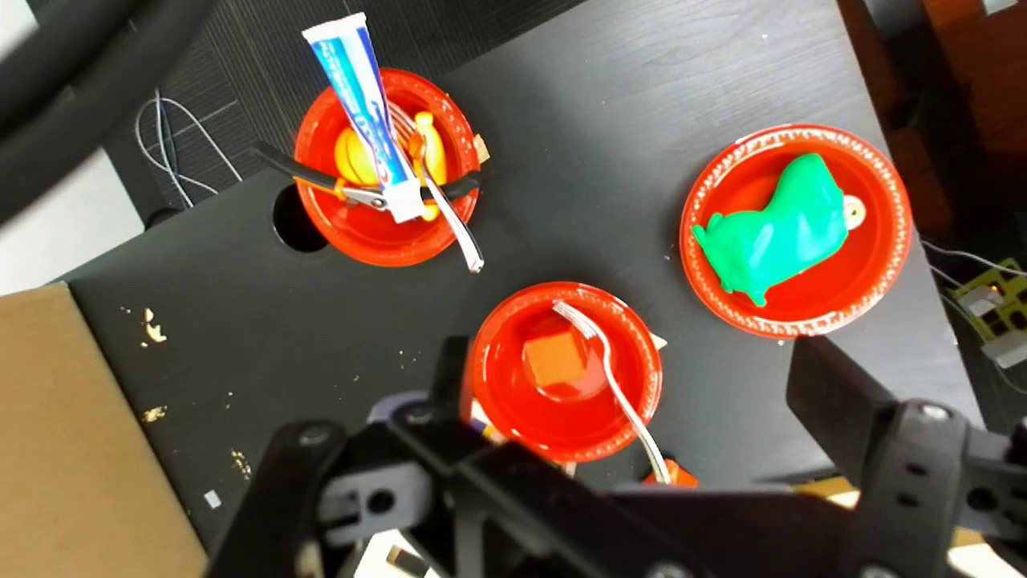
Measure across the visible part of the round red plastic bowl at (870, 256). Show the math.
True span ~ 18.9 cm
Edges: (680, 250), (911, 211)
Apparent span = sqrt((911 - 680)**2 + (250 - 211)**2) = 234 px
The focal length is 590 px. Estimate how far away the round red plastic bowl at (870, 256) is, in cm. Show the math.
Depth = focal length * true span / apparent span = 590 * 18.9 / 234 = 47.7 cm
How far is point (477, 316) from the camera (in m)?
0.596
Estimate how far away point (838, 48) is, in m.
0.489
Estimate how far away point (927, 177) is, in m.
1.119
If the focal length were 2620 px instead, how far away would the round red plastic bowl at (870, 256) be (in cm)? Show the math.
Depth = focal length * true span / apparent span = 2620 * 18.9 / 234 = 211.6 cm
